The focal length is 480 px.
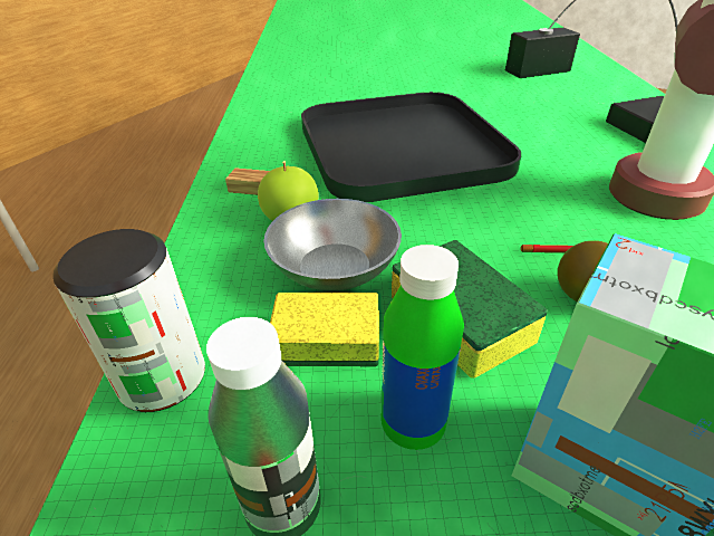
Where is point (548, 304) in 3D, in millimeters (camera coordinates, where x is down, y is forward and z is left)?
(33, 430, -173)

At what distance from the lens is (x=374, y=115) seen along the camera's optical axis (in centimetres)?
76.8

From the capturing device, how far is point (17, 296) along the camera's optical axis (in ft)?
5.26

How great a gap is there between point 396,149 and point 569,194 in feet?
0.78

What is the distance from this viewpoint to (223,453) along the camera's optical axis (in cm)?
22.8

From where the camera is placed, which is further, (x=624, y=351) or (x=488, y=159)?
(x=488, y=159)

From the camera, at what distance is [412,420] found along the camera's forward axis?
302 mm

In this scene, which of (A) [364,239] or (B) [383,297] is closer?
(B) [383,297]

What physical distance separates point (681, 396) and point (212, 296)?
366 millimetres

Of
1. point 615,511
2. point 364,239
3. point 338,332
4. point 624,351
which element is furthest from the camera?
point 364,239

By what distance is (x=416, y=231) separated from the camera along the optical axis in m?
0.52

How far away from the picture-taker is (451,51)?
104.5cm

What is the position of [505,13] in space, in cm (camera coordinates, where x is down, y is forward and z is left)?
(-70.1, 131.7, -41.1)

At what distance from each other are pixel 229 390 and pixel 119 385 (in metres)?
0.17

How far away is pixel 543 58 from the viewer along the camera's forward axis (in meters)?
0.89

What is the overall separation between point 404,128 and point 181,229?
0.37m

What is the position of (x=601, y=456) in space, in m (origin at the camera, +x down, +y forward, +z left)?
(0.099, 0.251, -0.129)

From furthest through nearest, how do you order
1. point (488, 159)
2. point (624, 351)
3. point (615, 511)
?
point (488, 159) → point (615, 511) → point (624, 351)

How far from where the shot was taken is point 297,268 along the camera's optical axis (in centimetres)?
46.5

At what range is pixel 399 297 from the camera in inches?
10.29

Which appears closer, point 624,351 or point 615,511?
point 624,351

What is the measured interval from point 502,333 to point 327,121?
0.51m

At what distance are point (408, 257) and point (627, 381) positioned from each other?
0.12 meters
